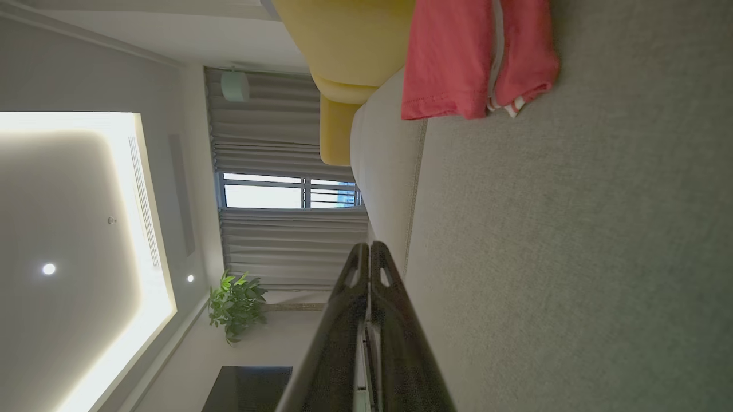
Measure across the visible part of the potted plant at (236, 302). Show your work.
True size: about 74.4 cm
Edge pixels: (214, 325), (259, 281)
Size in pixels = sqrt((259 - 214)^2 + (325 - 281)^2) = 63 px
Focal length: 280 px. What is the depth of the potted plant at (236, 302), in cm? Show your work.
Depth = focal length * true size / size in pixels = 280 * 74.4 / 63 = 330.7 cm
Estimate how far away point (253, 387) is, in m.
2.636
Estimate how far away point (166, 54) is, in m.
2.546
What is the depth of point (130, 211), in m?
2.612
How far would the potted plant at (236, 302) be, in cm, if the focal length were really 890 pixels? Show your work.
Depth = focal length * true size / size in pixels = 890 * 74.4 / 63 = 1051.0 cm
